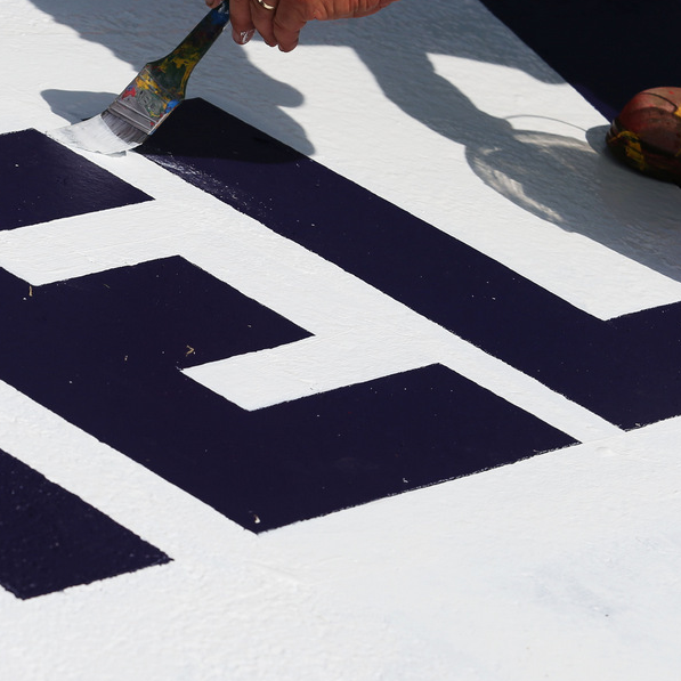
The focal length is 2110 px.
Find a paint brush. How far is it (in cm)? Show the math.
Pixel: (147, 92)
Edge pixels: (86, 150), (230, 14)
Span in pixels = √((230 - 86)² + (150 - 14)²) = 198 px
Physical span ≈ 12.5 cm
Distance from the camera = focal length · physical span / span in pixels = 2110 · 12.5 / 198 = 133.2 cm
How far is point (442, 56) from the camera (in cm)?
153.5
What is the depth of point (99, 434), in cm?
111.2
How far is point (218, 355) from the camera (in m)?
1.175
